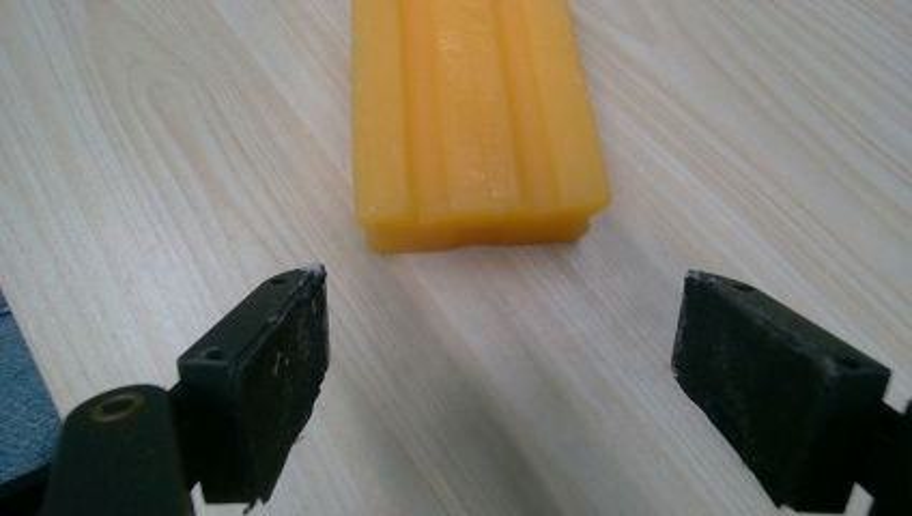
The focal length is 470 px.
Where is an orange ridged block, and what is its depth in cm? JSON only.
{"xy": [480, 164], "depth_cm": 13.2}
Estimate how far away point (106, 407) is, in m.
0.06
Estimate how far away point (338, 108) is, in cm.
17.1
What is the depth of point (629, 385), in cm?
14.3
